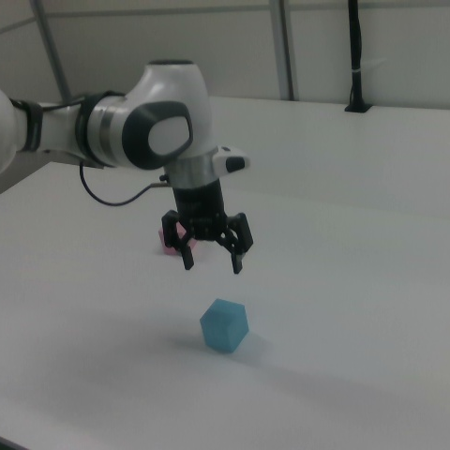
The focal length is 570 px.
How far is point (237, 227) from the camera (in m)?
0.89
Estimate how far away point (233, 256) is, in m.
0.92
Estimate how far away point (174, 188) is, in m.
0.88
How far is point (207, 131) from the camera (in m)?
0.84
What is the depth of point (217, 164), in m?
0.85
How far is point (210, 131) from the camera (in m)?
0.85
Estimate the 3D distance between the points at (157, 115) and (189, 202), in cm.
16.7
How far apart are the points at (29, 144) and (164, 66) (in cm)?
20.5
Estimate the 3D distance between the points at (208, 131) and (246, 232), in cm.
17.2
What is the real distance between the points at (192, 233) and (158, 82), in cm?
25.6
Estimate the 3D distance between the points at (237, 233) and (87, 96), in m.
0.30
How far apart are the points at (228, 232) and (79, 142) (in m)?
0.27
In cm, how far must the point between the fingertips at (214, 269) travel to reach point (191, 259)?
4.6
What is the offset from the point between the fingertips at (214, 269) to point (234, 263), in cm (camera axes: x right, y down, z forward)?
3.7, -1.2, -3.5
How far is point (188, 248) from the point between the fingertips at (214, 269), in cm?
5.6
